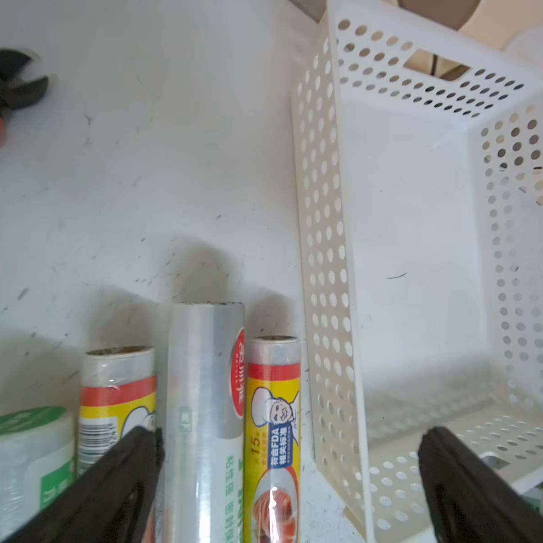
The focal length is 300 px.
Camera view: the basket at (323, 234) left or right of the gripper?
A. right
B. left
A. right
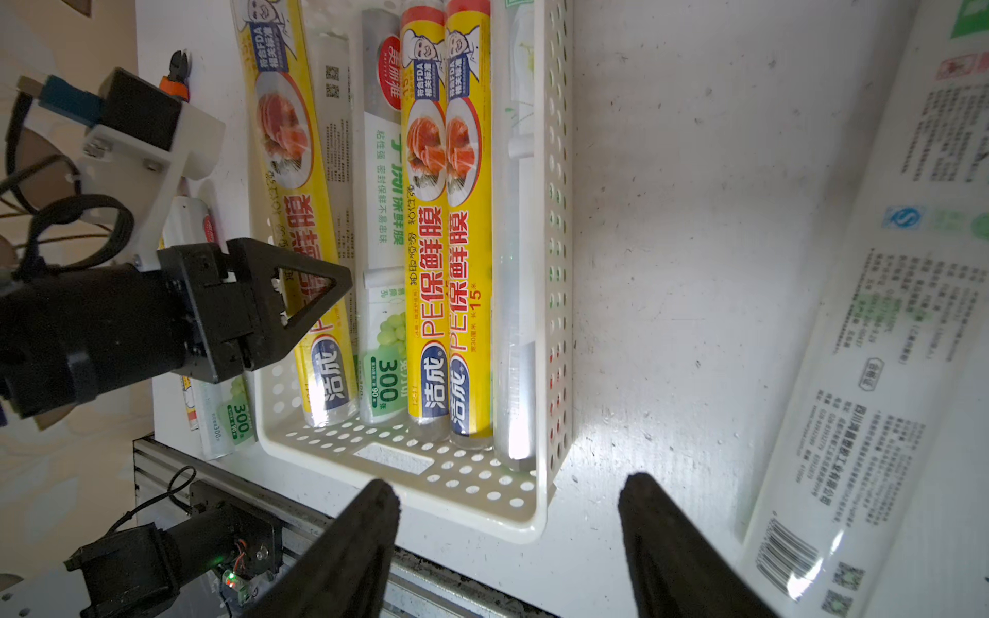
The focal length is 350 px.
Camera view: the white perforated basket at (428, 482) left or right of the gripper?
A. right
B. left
B. left
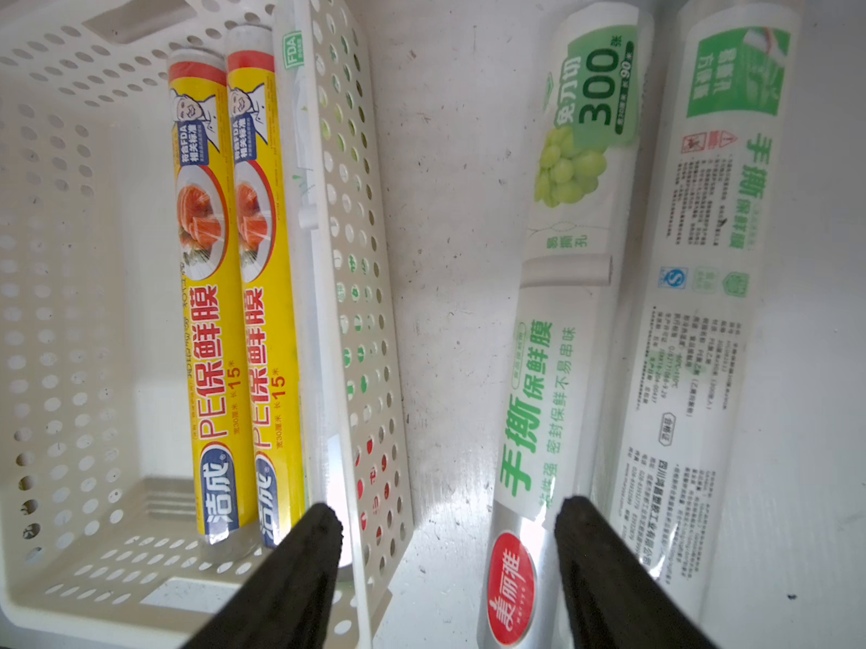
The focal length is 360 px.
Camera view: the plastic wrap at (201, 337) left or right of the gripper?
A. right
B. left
B. left
